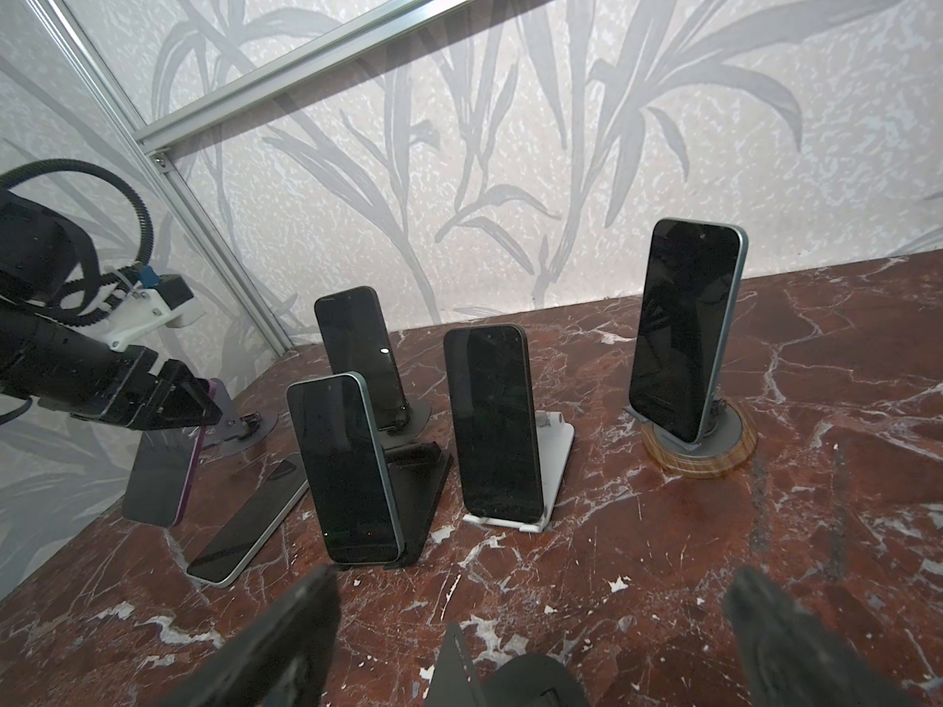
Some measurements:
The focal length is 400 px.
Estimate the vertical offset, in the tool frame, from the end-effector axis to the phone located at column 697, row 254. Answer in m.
0.025 metres up

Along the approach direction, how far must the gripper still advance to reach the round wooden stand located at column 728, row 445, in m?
0.194 metres

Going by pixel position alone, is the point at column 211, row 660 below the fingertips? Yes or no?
yes

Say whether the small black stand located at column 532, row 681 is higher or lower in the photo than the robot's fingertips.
lower

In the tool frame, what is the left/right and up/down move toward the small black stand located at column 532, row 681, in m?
0.005 metres right, 0.189 metres down

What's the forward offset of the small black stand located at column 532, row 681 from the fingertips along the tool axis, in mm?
72 millimetres

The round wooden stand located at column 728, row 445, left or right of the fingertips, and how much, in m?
0.166 metres right

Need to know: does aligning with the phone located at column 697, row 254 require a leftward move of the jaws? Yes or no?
no

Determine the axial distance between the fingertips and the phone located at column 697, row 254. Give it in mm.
203 millimetres

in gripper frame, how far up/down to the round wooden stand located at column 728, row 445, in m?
0.118 metres down

